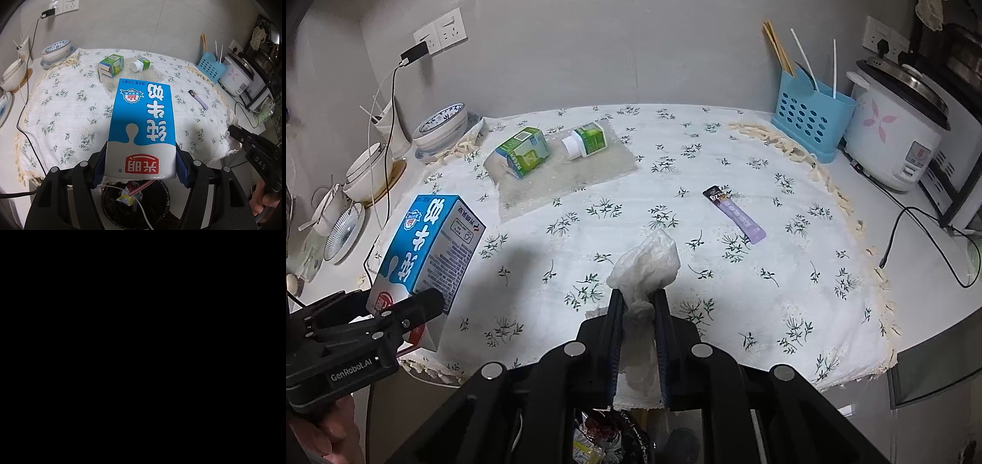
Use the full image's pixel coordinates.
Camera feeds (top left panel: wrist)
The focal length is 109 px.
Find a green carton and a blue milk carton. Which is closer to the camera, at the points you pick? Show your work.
Green carton: at (112, 65), depth ≈ 30.6 cm
Blue milk carton: at (142, 124), depth ≈ 10.2 cm
Depths: 10.2 < 30.6
Closer to the camera: blue milk carton
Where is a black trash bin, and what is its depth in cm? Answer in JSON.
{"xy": [135, 203], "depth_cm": 48.6}
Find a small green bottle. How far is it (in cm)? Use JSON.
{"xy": [141, 64], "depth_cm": 35.4}
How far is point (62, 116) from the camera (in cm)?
23.5
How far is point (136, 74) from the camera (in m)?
0.374
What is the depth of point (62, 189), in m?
0.049
